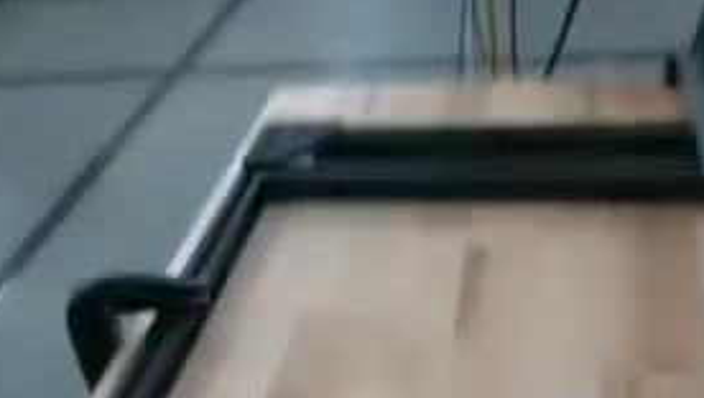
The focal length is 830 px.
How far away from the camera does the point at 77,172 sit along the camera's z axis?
2501 millimetres

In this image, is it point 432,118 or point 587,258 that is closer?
point 587,258

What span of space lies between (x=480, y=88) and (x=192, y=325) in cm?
32.2

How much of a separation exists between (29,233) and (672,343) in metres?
2.12

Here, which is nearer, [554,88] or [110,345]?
[110,345]

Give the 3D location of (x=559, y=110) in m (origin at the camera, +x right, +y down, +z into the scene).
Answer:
(0.147, -0.061, 0.608)

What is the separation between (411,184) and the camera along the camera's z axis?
0.54m

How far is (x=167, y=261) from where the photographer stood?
2051 millimetres

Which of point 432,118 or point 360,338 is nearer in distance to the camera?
point 360,338

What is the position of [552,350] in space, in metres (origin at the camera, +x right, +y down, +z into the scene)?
(0.100, 0.077, 0.415)

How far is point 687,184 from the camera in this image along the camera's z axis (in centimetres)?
50.5

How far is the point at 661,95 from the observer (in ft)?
1.99

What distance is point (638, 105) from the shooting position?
599 millimetres

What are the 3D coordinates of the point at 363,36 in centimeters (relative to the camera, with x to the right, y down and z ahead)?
(3.7, -58.2, 311.5)

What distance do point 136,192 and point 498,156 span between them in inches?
76.05

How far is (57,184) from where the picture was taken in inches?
96.61

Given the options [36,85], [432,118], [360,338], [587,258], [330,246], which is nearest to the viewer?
[360,338]

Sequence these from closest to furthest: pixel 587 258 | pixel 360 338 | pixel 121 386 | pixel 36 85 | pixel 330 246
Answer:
1. pixel 121 386
2. pixel 360 338
3. pixel 587 258
4. pixel 330 246
5. pixel 36 85

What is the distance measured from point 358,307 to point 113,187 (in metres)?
2.06

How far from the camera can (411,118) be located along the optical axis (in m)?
0.62

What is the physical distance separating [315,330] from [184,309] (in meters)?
0.07

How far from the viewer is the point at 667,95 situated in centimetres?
60.5

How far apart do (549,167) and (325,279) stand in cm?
16.3
